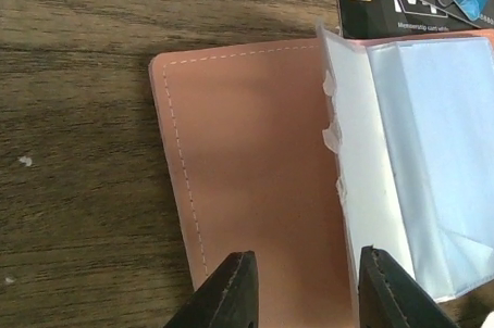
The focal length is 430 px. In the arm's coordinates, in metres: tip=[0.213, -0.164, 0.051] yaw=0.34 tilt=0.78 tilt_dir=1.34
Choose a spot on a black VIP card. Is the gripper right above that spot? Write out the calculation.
Black VIP card: at (371, 13)
Going straight down, the gripper lands at: (245, 256)
Offset right in the image ≈ 0.050 m
Offset up in the image ≈ 0.090 m
Image right, in the arm's axes = (cos(yaw), sin(yaw)) = (cos(0.34), sin(0.34)) = (0.943, 0.333)
Image up, in the arm's axes = (-sin(yaw), cos(yaw)) = (-0.333, 0.943)
Move = offset right × image right + offset up × image up = 0.050 × (0.943, 0.333) + 0.090 × (-0.333, 0.943) = (0.017, 0.102) m
New position = tip + move = (0.213, -0.164) + (0.017, 0.102) = (0.230, -0.062) m
Distance to move = √(0.017² + 0.102²) = 0.103 m
Lined up (within 0.02 m)? 0.103 ≥ 0.02, so no
